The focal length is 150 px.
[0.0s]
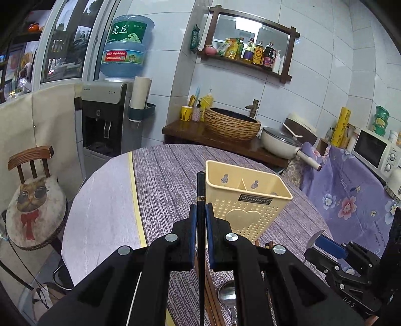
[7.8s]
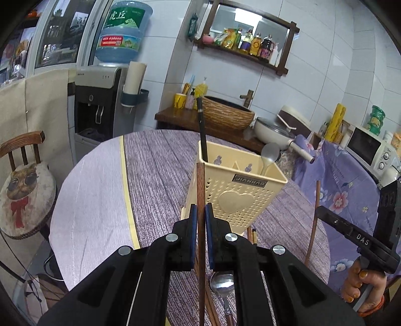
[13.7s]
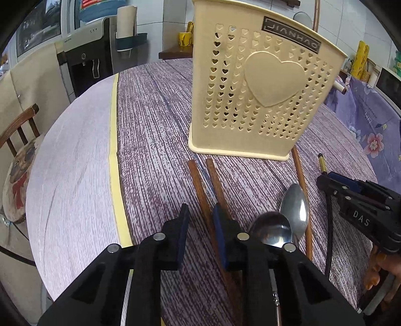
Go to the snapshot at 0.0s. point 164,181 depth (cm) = 42.1
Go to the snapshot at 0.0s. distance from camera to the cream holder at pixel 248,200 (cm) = 20.5
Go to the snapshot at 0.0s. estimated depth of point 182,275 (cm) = 20.9
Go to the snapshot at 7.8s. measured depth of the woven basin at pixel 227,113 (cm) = 79.6
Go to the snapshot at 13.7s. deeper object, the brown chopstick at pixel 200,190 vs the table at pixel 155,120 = table
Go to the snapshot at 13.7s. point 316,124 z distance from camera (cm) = 26.0
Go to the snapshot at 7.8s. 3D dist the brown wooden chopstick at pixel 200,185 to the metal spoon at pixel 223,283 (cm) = 17.1
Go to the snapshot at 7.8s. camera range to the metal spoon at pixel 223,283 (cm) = 17.8
